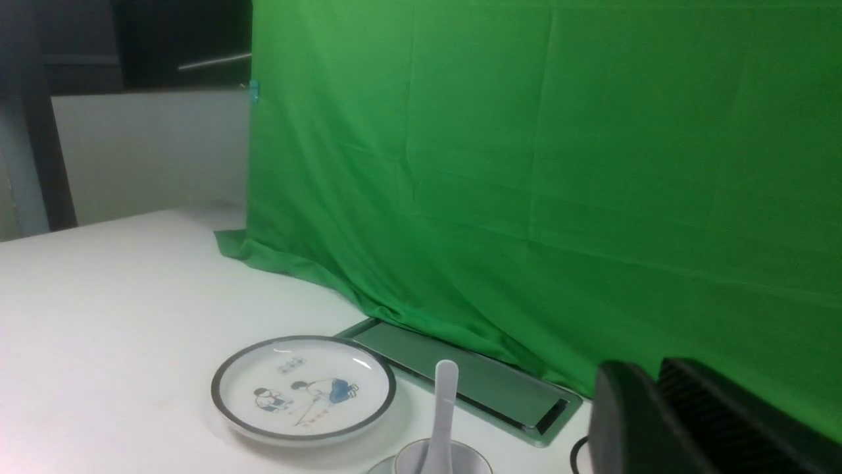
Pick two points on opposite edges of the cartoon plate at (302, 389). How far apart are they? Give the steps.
Physical size ≈ 18.5 cm
Edges: (211, 391), (394, 391)
Size in the image = 394 - 211 = 183 px
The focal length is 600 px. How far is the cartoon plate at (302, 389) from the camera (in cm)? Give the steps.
Distance from the camera = focal length · physical size / size in the image = 600 · 18.5 / 183 = 60.7 cm
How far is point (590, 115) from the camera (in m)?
0.643
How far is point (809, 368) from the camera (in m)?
0.579
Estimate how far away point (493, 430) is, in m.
0.633
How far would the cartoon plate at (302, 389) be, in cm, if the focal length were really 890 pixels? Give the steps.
Distance from the camera = focal length · physical size / size in the image = 890 · 18.5 / 183 = 90.0 cm
